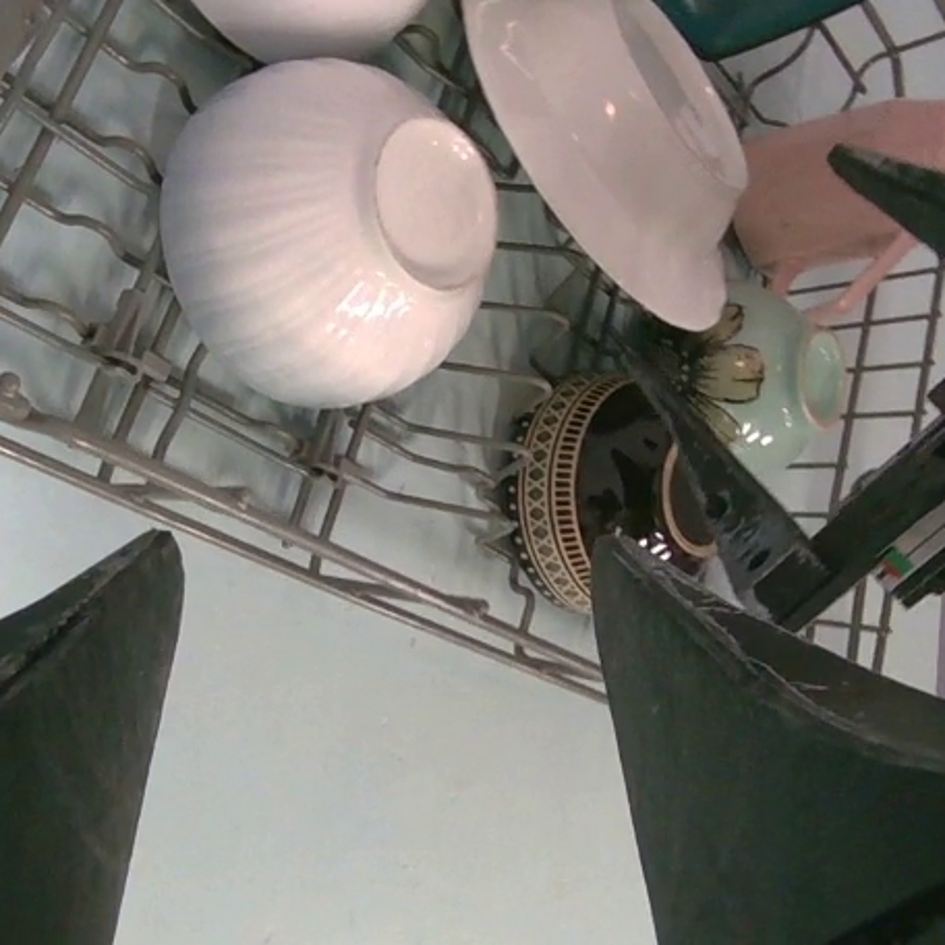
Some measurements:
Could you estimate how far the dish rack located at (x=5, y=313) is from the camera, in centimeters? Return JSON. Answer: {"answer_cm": 25.1}
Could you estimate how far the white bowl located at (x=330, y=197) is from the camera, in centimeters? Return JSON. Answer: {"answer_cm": 25.1}
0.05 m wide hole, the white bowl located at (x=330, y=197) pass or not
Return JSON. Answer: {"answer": false}
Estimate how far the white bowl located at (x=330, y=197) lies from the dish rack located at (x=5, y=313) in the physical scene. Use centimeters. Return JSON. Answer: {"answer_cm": 9.8}
